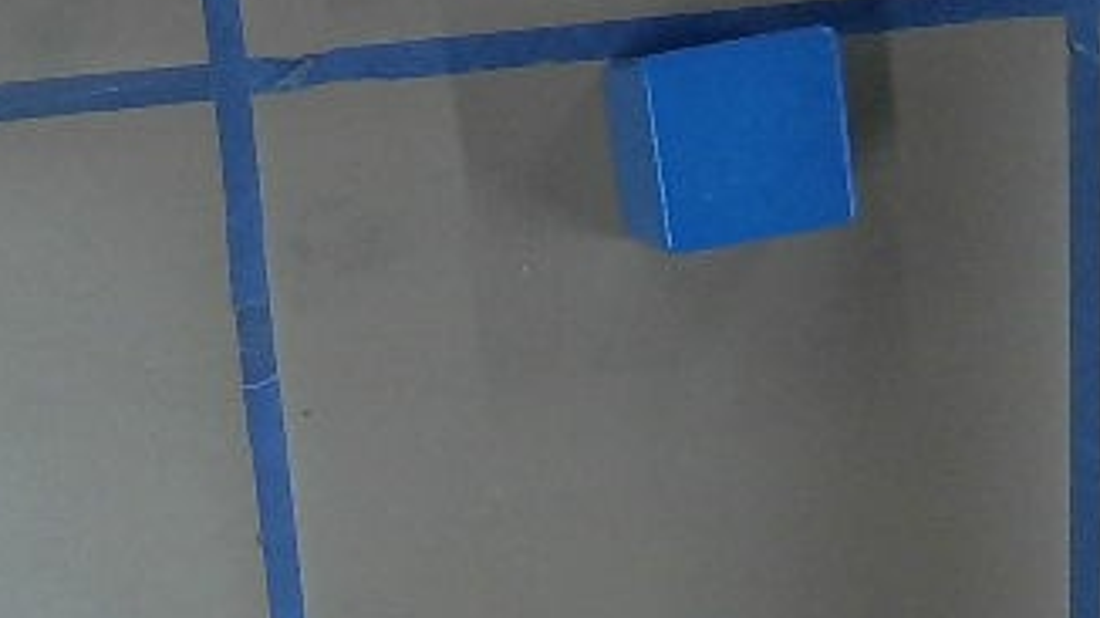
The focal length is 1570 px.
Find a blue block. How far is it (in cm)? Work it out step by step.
Position in the image: (733, 130)
Endpoints: (717, 46), (749, 236)
Span in the image = √((749 − 717)² + (236 − 46)²) = 193 px
Real span ≈ 4.7 cm
Distance = focal length × real span ÷ span in the image = 1570 × 4.7 ÷ 193 = 38.2 cm
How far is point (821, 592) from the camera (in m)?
0.47
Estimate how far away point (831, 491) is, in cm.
45.9
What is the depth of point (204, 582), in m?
0.46
